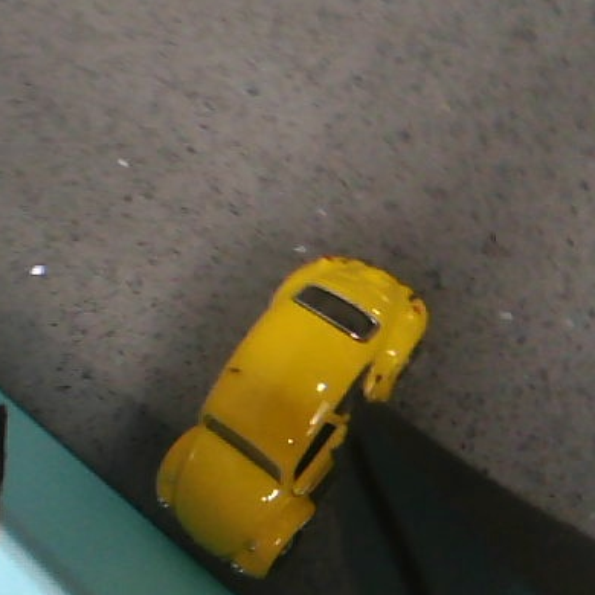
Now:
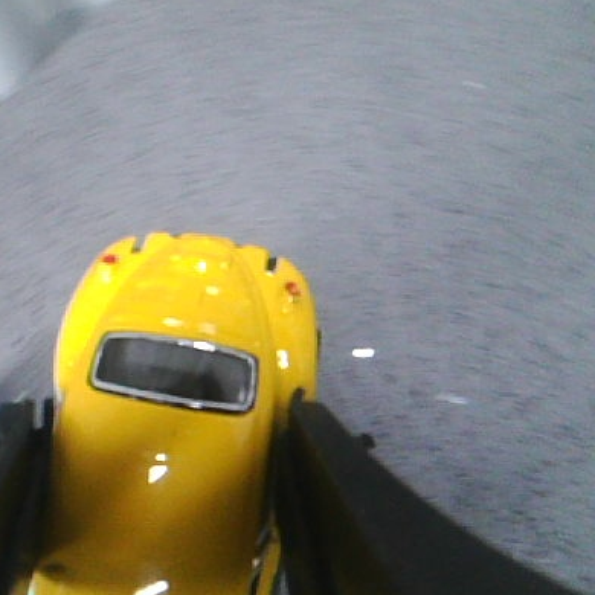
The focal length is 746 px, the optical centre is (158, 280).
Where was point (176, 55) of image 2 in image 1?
out of view
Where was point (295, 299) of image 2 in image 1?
moved
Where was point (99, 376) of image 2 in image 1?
moved
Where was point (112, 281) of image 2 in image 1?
moved
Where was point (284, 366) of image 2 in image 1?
moved
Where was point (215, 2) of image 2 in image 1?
out of view
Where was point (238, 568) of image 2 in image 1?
moved
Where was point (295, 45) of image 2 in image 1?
out of view
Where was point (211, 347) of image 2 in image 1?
moved
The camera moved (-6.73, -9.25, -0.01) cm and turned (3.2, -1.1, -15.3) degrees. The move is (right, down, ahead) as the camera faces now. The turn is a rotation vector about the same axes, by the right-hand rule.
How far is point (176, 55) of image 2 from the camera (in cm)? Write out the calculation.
In image 1: out of view, so can't triangulate
Estimated depth ≈ 41.5 cm
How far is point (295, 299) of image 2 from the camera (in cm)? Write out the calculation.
In image 1: it moved, so can't triangulate
Estimated depth ≈ 12.9 cm
